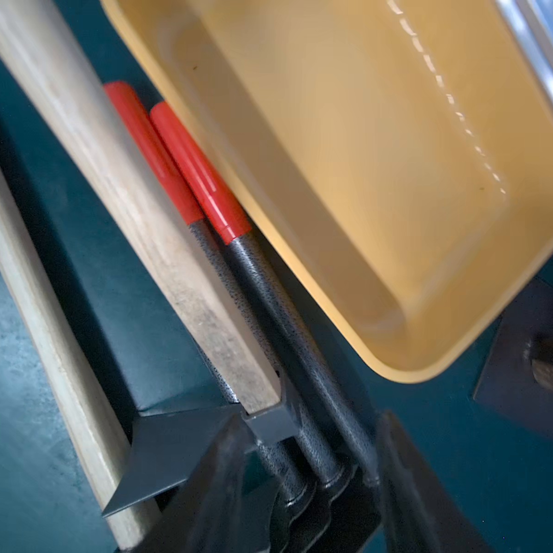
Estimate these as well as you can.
Check whether the storage box located at (387, 167) sits less than 63 cm away from the jaw tips. -> Yes.
Determine the axial distance between the fingertips and the round wooden handle located at (5, 229). No need to be exact. -> 14 cm.
Can you see if the round wooden handle located at (5, 229) is left of the fingertips? -> Yes.
In the wrist cam, what up/down offset separates the end effector's pointing axis from the round wooden handle located at (5, 229)? No need to be exact. -> Up 1 cm.
